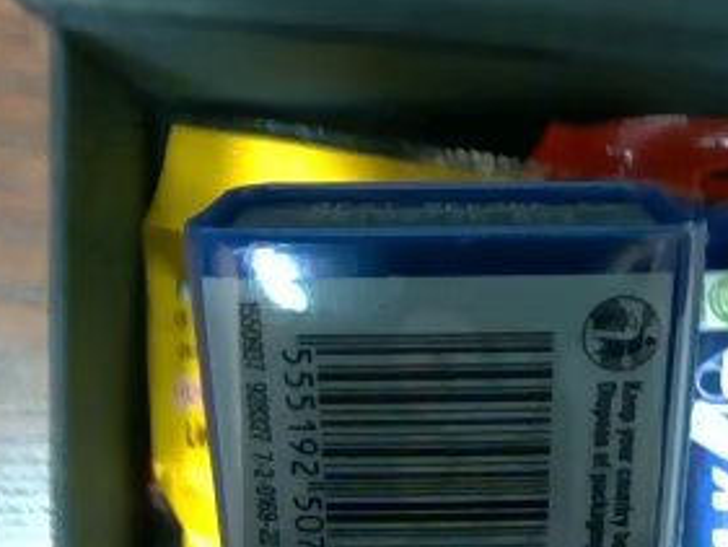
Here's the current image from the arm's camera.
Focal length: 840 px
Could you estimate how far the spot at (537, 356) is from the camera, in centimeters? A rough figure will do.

6 cm

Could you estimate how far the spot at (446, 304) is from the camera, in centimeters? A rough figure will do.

6 cm

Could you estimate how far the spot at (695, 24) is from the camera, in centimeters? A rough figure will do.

13 cm

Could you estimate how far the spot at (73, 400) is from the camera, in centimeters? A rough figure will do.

14 cm

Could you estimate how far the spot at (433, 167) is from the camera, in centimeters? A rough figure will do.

18 cm

